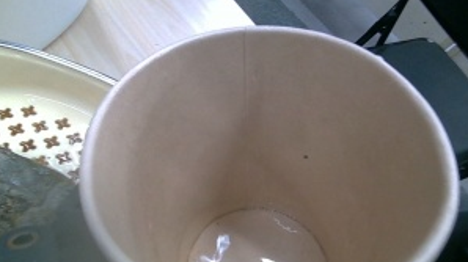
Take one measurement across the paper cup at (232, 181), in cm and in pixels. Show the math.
Actual size ≈ 7.0 cm
Edges: (80, 181), (457, 181)
Apparent size = 457 − 80 = 377 px
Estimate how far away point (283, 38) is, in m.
0.089
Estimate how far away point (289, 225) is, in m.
0.148
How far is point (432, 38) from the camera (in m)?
1.252
